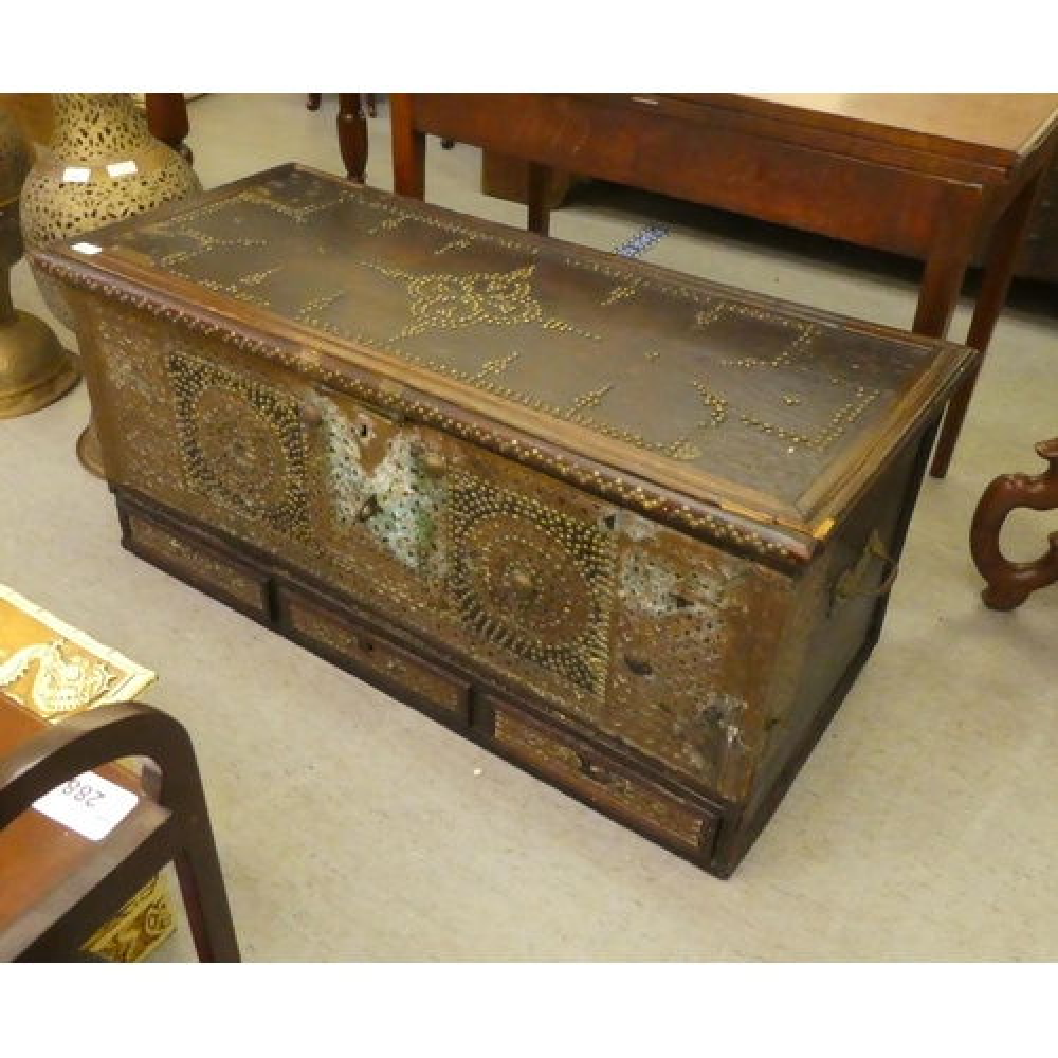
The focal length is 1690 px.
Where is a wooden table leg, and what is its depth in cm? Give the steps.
Location: (987, 312)
Edges: (936, 477), (1040, 170)
Apparent span = sqrt((1040 - 936)**2 + (477 - 170)**2) = 324 px
True span ~ 45.5 cm
Distance from the camera = focal length * true span / apparent span = 1690 * 45.5 / 324 = 237.3 cm
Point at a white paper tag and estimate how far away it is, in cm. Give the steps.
Location: (87, 805)
Edges: (34, 805), (134, 805)
Apparent span = 134 - 34 = 100 px
True span ~ 9.2 cm
Distance from the camera = focal length * true span / apparent span = 1690 * 9.2 / 100 = 155.5 cm
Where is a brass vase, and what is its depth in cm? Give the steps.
Location: (94, 191)
Edges: (81, 462), (111, 94)
Apparent span = sqrt((111 - 81)**2 + (462 - 94)**2) = 369 px
True span ~ 50.6 cm
Distance from the camera = focal length * true span / apparent span = 1690 * 50.6 / 369 = 231.7 cm
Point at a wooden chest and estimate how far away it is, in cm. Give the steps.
Location: (513, 477)
Edges: (43, 261), (874, 629)
Apparent span = sqrt((874 - 43)**2 + (629 - 261)**2) = 909 px
True span ~ 101.7 cm
Distance from the camera = focal length * true span / apparent span = 1690 * 101.7 / 909 = 189.1 cm
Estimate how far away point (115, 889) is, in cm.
146.0
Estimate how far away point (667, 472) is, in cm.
167.8
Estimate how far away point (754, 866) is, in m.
1.913
